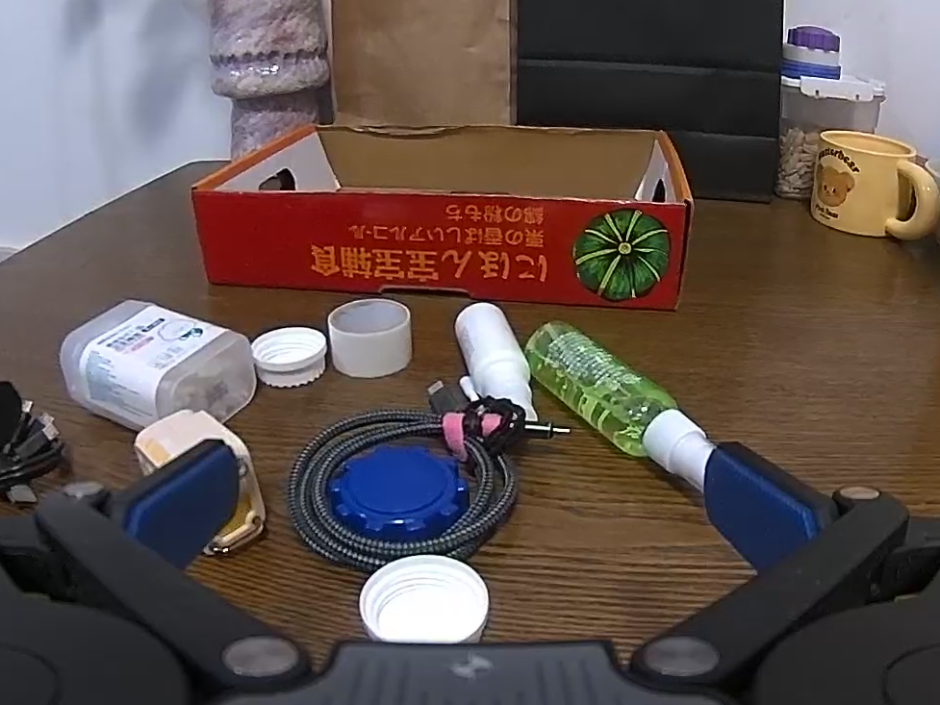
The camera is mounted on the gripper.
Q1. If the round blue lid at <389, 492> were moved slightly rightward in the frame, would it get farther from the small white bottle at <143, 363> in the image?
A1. yes

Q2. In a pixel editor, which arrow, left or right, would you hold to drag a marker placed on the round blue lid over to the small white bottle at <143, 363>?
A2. left

